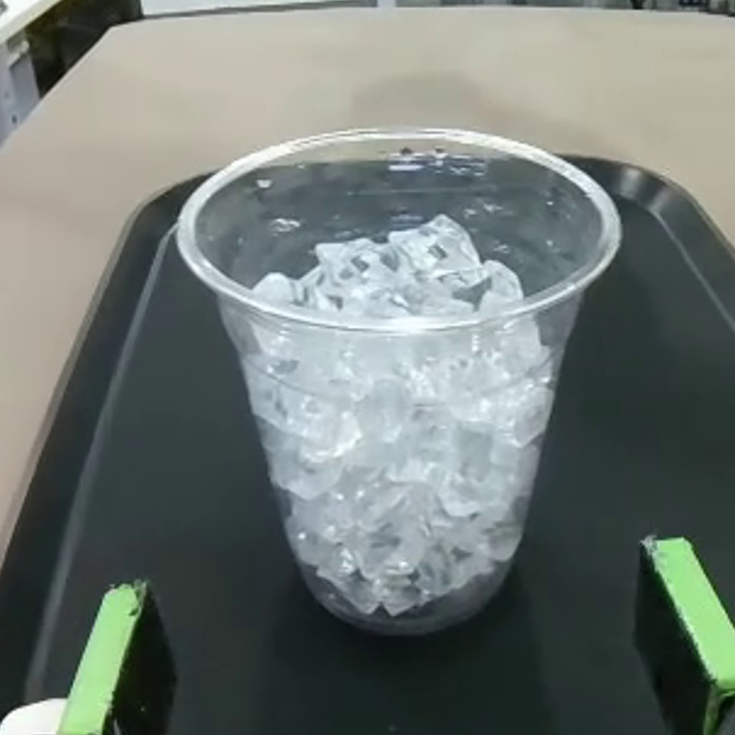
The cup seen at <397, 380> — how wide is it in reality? Approximately 7.4 cm.
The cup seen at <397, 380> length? Estimated 11.1 cm.
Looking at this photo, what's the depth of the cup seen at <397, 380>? About 16.6 cm.
